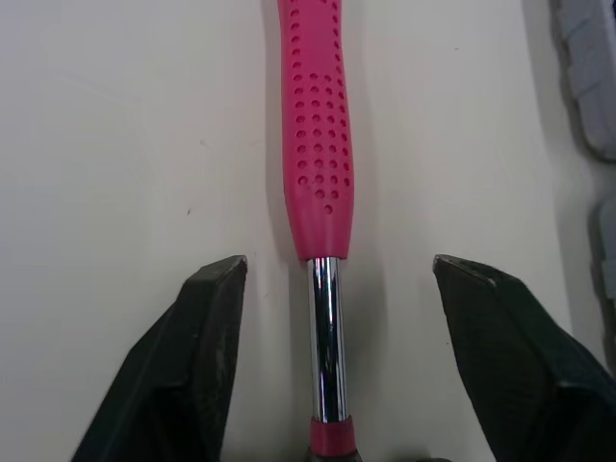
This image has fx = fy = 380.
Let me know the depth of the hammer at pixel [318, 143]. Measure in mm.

110 mm

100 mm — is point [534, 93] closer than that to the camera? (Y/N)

N

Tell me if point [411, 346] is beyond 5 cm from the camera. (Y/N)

Y

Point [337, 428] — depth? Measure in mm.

96 mm

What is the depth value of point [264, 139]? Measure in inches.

4.7 in

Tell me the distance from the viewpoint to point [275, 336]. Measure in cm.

10.8 cm

